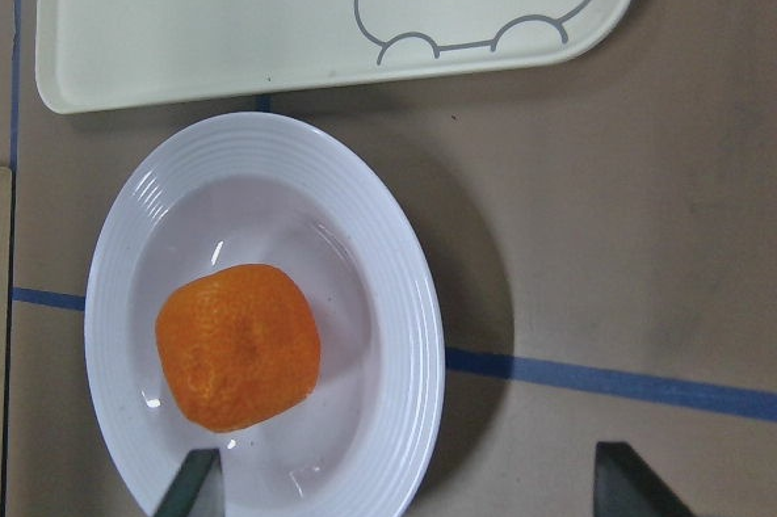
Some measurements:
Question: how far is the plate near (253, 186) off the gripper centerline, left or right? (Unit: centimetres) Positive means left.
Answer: +6.4

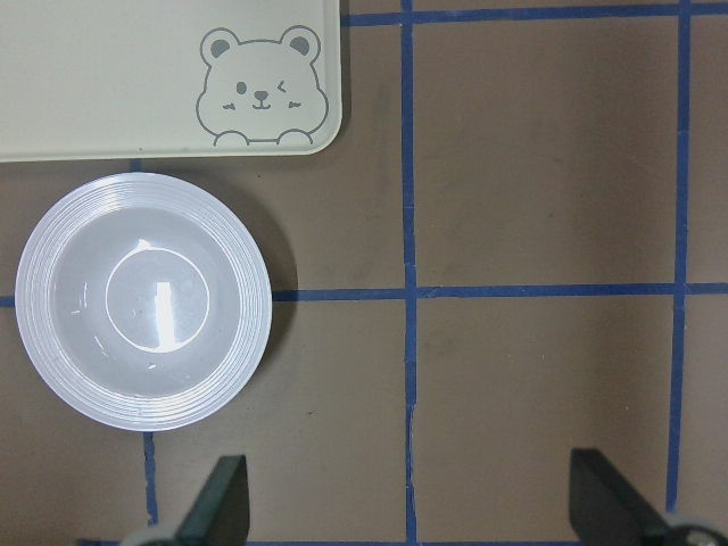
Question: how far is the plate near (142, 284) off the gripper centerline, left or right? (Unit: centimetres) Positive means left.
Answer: +21.5

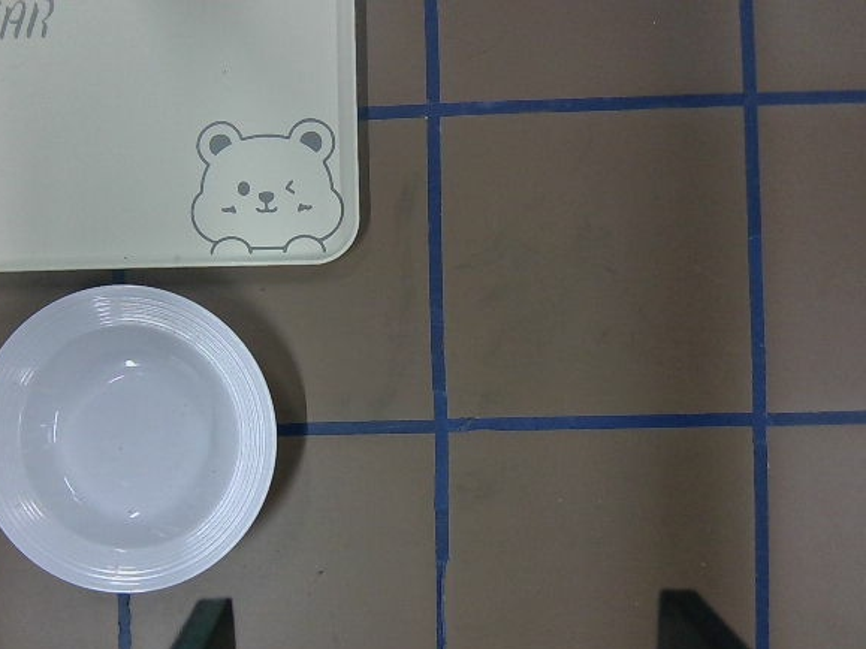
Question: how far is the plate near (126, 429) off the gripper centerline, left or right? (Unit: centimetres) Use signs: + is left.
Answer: +21.4

